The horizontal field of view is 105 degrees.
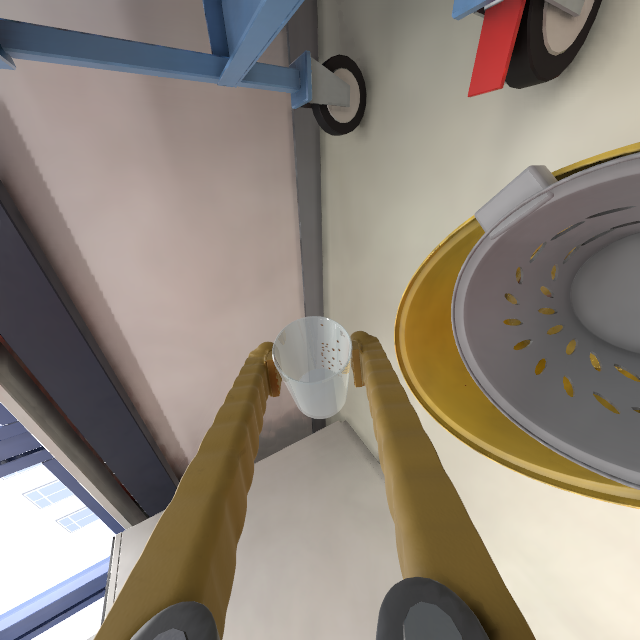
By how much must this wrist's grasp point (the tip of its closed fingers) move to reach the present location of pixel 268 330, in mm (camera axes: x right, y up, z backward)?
(-229, -11, -879)

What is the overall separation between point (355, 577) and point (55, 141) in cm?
148.1

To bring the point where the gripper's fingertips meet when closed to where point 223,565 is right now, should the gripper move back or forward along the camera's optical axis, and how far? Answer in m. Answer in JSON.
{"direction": "back", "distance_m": 0.162}

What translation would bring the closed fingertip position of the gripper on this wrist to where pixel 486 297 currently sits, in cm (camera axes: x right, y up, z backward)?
(17.8, 6.0, -2.5)

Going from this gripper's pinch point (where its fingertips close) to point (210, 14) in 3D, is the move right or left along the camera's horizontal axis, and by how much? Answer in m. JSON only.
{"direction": "left", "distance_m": 0.203}

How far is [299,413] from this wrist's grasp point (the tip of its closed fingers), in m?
1.351

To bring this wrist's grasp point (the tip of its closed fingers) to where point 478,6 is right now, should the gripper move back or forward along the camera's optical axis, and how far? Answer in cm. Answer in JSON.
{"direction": "forward", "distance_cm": 2.8}

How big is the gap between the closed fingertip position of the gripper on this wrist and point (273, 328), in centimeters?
91.1

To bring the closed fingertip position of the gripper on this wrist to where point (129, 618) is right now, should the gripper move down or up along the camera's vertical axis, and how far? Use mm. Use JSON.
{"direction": "down", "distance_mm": 24}

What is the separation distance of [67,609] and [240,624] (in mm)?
1386

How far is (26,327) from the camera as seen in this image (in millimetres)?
658

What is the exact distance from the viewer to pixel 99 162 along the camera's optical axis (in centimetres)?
63.5

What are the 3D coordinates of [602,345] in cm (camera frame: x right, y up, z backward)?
(29.8, -2.7, -25.9)

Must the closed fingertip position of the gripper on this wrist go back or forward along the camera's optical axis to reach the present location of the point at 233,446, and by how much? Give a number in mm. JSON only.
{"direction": "back", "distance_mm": 130}

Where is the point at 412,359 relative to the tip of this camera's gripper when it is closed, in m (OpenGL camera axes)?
(0.155, -0.028, -0.167)

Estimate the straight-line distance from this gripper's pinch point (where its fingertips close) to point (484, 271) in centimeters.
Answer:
18.4

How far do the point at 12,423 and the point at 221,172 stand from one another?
42.12 inches

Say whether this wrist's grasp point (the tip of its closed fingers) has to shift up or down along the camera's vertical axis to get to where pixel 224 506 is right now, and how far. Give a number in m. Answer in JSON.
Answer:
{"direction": "down", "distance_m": 0.022}

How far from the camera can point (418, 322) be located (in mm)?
391

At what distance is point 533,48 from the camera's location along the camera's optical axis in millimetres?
276
